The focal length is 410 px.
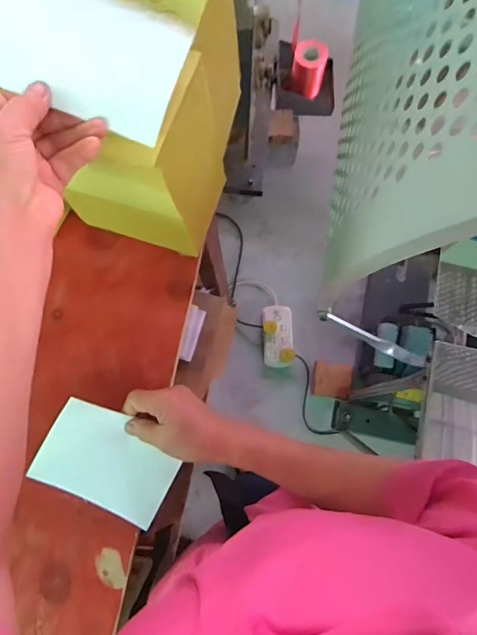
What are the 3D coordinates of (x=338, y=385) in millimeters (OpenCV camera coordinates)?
(289, 194, 1193)

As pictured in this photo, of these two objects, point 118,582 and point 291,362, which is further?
point 291,362

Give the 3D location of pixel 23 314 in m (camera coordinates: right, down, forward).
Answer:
(-0.144, -0.002, 0.269)

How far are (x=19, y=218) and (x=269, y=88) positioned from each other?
4.260ft

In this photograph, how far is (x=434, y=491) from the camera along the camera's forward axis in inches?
15.06

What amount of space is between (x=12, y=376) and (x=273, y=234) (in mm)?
1287

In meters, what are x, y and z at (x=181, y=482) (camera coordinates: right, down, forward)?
(-0.134, 0.387, 0.967)

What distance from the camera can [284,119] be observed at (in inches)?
53.09

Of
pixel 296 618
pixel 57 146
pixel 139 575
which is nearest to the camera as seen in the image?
pixel 296 618

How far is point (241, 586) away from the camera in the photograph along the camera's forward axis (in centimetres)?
27.5

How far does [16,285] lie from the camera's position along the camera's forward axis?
0.27 m

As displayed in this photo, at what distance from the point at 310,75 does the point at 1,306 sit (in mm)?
1328

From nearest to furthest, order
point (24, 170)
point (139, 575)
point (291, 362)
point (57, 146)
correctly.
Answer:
point (24, 170), point (57, 146), point (139, 575), point (291, 362)

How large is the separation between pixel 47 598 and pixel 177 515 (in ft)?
1.68

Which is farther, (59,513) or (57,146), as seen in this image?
(59,513)

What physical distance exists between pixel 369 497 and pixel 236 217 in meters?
1.18

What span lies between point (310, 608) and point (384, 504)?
0.19m

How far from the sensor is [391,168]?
1.015 feet

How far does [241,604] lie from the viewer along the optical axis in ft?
0.84

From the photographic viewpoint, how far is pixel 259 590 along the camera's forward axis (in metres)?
0.27

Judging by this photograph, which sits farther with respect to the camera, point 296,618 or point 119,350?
point 119,350

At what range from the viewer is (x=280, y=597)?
253 mm

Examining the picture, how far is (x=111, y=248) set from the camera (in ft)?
1.77
